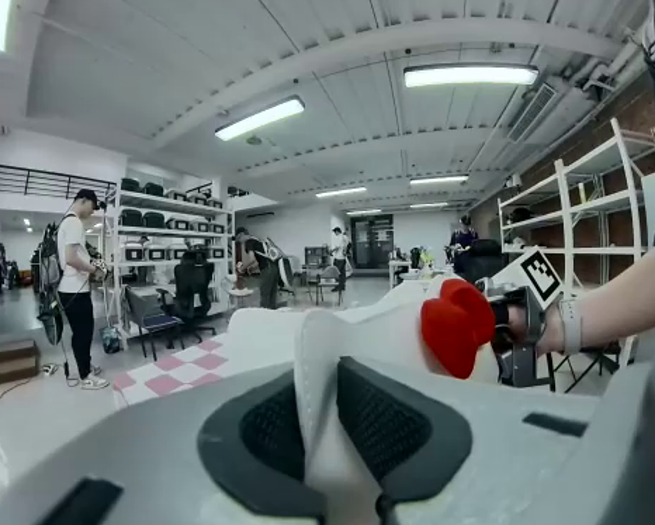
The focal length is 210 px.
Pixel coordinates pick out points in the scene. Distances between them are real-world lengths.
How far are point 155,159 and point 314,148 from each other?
275.1 cm

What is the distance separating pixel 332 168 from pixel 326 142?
3.344 feet

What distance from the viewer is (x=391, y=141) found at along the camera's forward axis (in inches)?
122.22

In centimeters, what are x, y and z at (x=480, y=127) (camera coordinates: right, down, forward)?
(236.2, -205.8, 251.6)

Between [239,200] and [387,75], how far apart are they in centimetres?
464.9

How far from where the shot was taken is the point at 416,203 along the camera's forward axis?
4864 mm

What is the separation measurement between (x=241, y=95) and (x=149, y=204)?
6.631ft

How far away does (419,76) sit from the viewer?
4.469ft

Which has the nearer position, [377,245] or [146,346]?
[146,346]

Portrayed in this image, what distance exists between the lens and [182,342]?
193.5 cm

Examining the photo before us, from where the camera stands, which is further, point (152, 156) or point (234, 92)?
point (152, 156)

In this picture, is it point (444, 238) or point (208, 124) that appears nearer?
point (208, 124)

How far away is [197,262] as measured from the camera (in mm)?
2229

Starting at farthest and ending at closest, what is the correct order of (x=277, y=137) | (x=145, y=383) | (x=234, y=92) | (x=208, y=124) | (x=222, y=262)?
(x=222, y=262) > (x=277, y=137) > (x=208, y=124) > (x=234, y=92) > (x=145, y=383)

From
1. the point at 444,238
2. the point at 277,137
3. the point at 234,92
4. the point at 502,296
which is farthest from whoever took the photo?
the point at 444,238

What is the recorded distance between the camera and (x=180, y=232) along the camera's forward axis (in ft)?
8.94

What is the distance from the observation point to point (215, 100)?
6.131ft

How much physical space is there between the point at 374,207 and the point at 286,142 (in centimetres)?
270.9

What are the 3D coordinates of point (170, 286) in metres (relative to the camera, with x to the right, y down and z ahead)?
(-2.557, 0.410, 2.999)

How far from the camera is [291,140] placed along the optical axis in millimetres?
3139

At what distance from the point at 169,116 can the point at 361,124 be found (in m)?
2.69

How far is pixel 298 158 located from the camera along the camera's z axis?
3726 millimetres

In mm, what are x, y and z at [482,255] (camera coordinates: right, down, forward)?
(1758, -68, 2105)
